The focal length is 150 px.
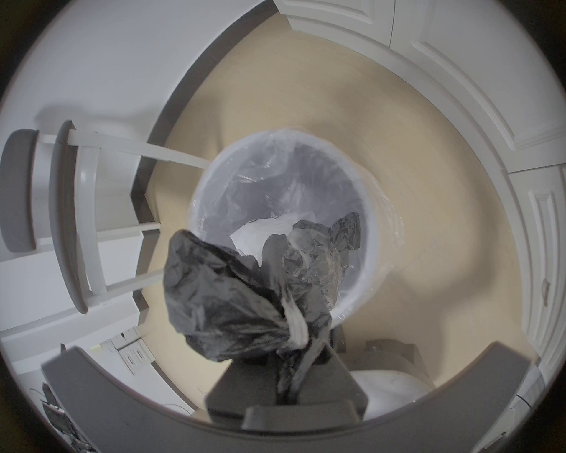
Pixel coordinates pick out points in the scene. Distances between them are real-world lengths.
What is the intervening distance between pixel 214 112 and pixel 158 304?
120.0 cm

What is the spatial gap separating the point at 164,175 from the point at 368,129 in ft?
2.75

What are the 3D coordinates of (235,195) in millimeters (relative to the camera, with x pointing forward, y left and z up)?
(203, 65, 46)

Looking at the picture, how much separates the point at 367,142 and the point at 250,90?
0.41 meters

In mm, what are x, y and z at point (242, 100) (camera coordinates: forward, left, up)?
(405, 133, 425)

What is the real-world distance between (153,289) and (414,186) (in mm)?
1401

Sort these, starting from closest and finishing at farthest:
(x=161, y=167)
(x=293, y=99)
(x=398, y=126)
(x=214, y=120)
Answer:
1. (x=398, y=126)
2. (x=293, y=99)
3. (x=214, y=120)
4. (x=161, y=167)

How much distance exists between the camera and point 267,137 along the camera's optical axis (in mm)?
143

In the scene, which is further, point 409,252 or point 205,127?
point 205,127

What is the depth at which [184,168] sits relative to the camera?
533mm

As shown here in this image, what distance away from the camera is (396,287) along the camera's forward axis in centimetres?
31.9

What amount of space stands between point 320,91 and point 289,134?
352mm

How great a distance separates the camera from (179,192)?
0.56 m

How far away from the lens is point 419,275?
29.3cm

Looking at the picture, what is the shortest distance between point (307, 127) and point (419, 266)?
0.46 meters

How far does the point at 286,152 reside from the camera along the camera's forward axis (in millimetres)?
153

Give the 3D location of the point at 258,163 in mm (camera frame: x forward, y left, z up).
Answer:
(173, 29, 77)

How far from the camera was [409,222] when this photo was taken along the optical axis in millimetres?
295

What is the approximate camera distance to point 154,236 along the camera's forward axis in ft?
2.05

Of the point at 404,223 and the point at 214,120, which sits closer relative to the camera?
the point at 404,223

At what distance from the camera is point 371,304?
346 mm

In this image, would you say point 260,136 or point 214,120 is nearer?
point 260,136

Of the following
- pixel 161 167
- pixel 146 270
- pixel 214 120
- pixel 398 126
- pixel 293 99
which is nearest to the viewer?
pixel 398 126
